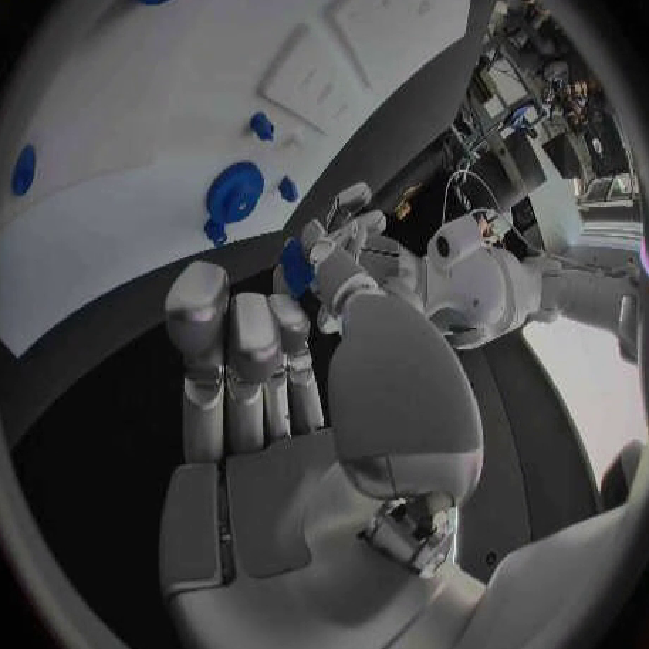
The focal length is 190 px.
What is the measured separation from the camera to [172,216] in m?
0.125

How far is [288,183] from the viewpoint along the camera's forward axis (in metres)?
0.205

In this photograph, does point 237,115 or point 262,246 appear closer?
point 237,115

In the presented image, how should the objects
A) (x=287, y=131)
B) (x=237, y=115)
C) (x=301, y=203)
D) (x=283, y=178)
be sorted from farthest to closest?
1. (x=301, y=203)
2. (x=283, y=178)
3. (x=287, y=131)
4. (x=237, y=115)

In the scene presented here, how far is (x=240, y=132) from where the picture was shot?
11.1 centimetres

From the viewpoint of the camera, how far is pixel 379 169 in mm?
410

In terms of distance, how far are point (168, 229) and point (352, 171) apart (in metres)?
0.328

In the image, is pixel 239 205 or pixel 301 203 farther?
pixel 301 203

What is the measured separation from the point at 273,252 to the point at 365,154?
0.847 feet

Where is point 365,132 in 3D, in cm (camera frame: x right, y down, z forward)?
(6.2, -23.0, 22.8)

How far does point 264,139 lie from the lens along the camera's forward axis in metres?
0.116

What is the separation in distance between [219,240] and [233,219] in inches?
1.08

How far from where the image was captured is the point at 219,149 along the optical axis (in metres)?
0.110

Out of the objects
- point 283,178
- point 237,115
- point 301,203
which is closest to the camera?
point 237,115

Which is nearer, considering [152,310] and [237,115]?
[237,115]

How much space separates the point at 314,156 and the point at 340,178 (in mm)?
133

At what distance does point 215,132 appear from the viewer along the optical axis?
0.095 metres

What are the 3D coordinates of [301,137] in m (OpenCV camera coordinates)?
(-0.023, -0.155, 0.161)

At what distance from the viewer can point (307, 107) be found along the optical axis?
0.124 m

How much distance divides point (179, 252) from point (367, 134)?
28.8 centimetres

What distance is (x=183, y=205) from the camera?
0.414 ft

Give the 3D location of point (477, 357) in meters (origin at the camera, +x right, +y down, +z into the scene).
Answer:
(1.797, 0.313, 1.815)

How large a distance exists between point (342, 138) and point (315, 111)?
0.087 meters
